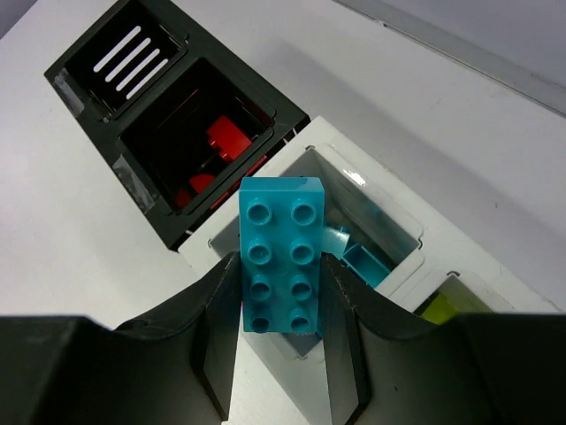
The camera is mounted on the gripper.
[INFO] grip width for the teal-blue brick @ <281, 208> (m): 0.030
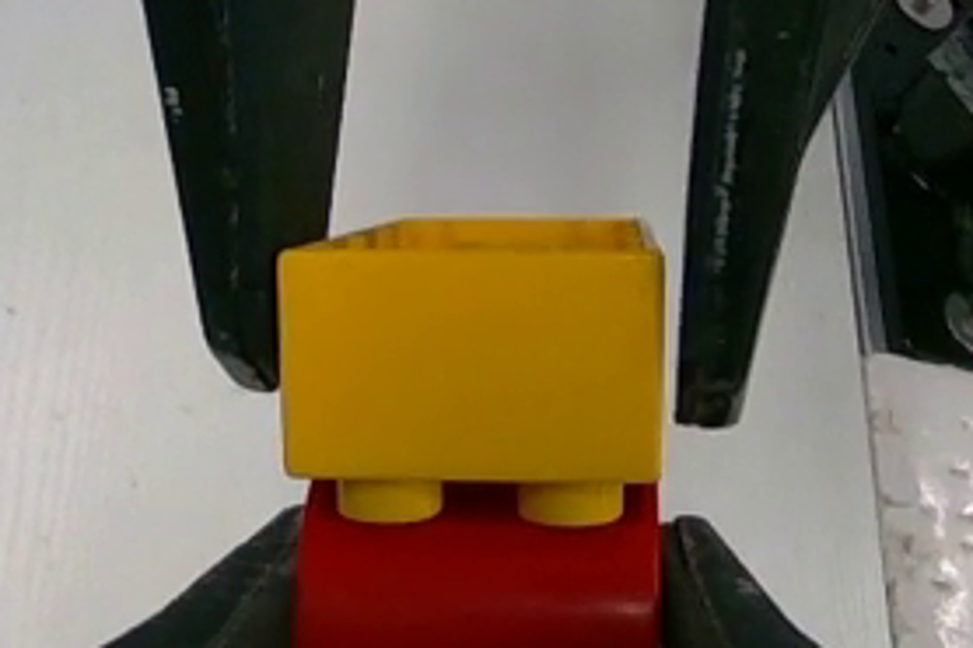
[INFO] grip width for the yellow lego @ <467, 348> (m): 0.031
